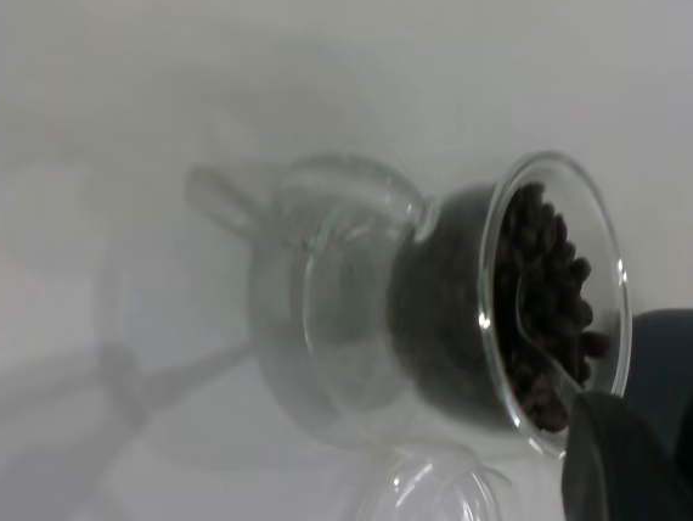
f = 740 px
The estimated depth of the spot at (668, 162) from the camera is 50 cm.
Seen from the camera, the spot at (461, 393) lies at a depth of 21 cm.
From the viewpoint of this photo, the spot at (95, 290) is 20 cm away.
Seen from the camera, the spot at (388, 409) lies at a depth of 28 cm.
From the viewpoint of this photo, the spot at (441, 358) is 21 cm away.
From the camera's viewpoint, the farther of the spot at (65, 116) and the spot at (597, 104) is the spot at (597, 104).
Straight-line distance, the spot at (461, 393) to the spot at (597, 104): 29 cm.
The distance of the spot at (668, 162) from the spot at (95, 290) is about 42 cm.
